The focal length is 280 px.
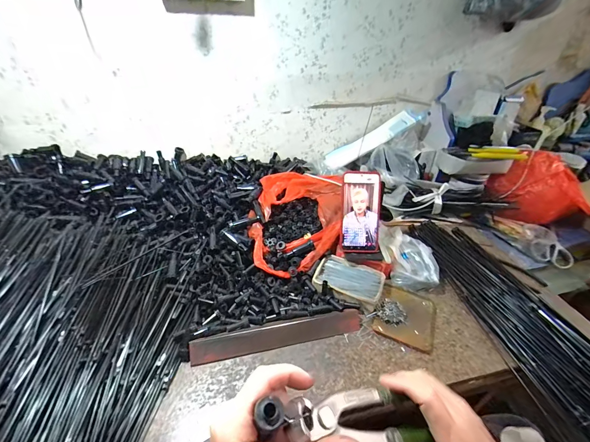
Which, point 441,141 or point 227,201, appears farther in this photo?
point 441,141

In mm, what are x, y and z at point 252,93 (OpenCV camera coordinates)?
(-117, -346, 761)

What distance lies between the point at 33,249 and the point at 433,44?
1057mm

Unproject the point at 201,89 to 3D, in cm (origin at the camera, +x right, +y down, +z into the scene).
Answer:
(-24.2, -34.3, 72.7)

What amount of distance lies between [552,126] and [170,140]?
1300 mm

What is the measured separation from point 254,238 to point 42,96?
0.605m

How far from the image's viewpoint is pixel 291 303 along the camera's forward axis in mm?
539

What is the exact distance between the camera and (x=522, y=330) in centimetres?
48.8

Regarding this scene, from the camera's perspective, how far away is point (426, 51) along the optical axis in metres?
0.820

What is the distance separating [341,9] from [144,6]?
0.454 m

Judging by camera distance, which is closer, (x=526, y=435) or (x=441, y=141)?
(x=526, y=435)

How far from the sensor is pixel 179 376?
0.432m

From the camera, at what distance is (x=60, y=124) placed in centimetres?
70.0

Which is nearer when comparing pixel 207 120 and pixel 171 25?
pixel 171 25

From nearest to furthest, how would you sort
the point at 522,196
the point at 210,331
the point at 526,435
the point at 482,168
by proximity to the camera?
the point at 526,435
the point at 210,331
the point at 522,196
the point at 482,168

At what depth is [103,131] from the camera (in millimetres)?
730

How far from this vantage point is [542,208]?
0.799m

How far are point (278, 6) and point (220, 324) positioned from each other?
0.714 metres

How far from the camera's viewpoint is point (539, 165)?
823 mm

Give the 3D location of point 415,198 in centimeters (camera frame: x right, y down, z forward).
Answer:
(33.3, -6.3, 77.3)

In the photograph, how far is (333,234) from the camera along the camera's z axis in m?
0.611

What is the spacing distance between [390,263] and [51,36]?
860mm

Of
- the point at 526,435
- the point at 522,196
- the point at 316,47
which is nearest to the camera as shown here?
the point at 526,435
